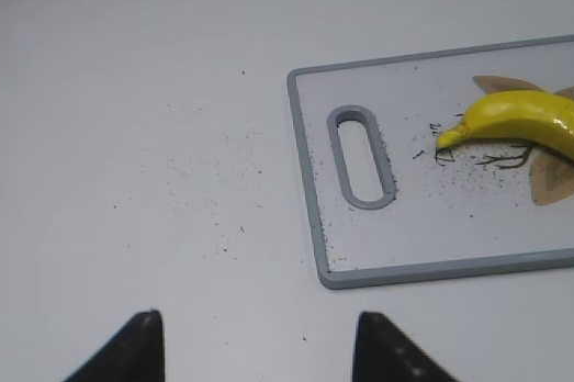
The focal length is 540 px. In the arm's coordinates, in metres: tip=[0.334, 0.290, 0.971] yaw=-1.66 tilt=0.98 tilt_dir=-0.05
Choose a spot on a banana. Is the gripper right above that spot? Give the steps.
Banana: at (537, 122)
Where the gripper would land: below the image
Gap right in the image ~ 0.196 m
Gap up in the image ~ 0.243 m
Image right, in the arm's axes = (cos(yaw), sin(yaw)) = (cos(-1.66), sin(-1.66)) = (-0.089, -0.996)
Image up, in the arm's axes = (-sin(yaw), cos(yaw)) = (0.996, -0.089)
Move = gap right * image right + gap up * image up = 0.196 * (-0.089, -0.996) + 0.243 * (0.996, -0.089) = (0.225, -0.217) m
Target = tip + move = (0.334, 0.290) + (0.225, -0.217) = (0.559, 0.073) m
Distance to move = sqrt(0.225**2 + (-0.217)**2) = 0.313 m
Lined up (within 0.02 m)? 0.313 >= 0.02, so no
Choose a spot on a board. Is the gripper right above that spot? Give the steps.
Board: at (389, 238)
Where the gripper would land: below the image
Gap right in the image ~ 0.083 m
Gap up in the image ~ 0.163 m
Image right, in the arm's axes = (cos(yaw), sin(yaw)) = (cos(-1.66), sin(-1.66)) = (-0.089, -0.996)
Image up, in the arm's axes = (-sin(yaw), cos(yaw)) = (0.996, -0.089)
Move = gap right * image right + gap up * image up = 0.083 * (-0.089, -0.996) + 0.163 * (0.996, -0.089) = (0.155, -0.097) m
Target = tip + move = (0.334, 0.290) + (0.155, -0.097) = (0.489, 0.193) m
Distance to move = sqrt(0.155**2 + (-0.097)**2) = 0.183 m
Lined up (within 0.02 m)? 0.183 >= 0.02, so no
